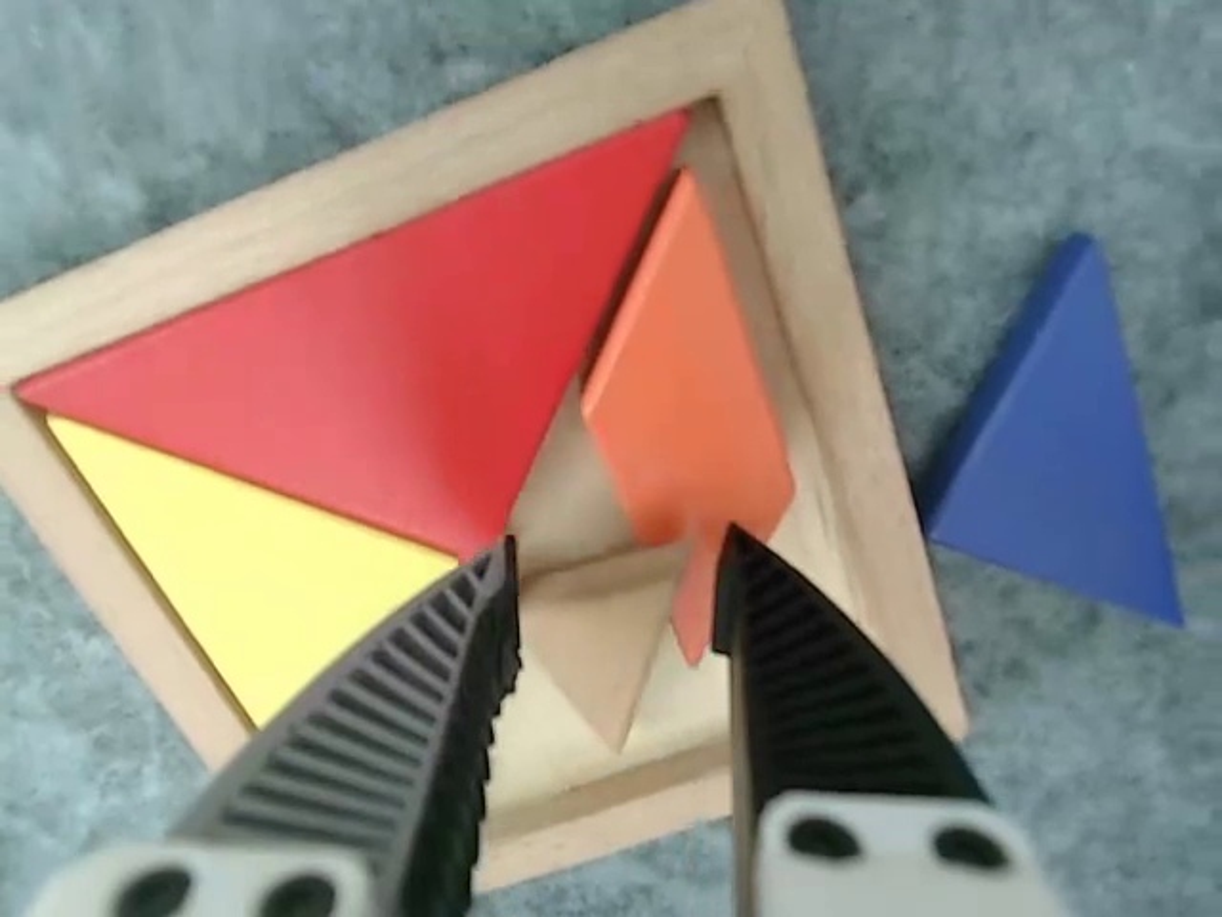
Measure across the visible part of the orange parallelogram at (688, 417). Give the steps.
True size: about 2.4 cm
Edges: (598, 447), (771, 391)
Size in pixels = sqrt((771 - 598)^2 + (447 - 391)^2) = 182 px
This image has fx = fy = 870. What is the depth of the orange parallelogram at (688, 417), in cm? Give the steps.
Depth = focal length * true size / size in pixels = 870 * 2.4 / 182 = 11.5 cm
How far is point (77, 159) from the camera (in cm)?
11.4
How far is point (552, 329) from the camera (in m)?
0.111
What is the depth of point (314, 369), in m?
0.113
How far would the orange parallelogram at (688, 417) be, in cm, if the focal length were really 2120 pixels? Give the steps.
Depth = focal length * true size / size in pixels = 2120 * 2.4 / 182 = 28.0 cm
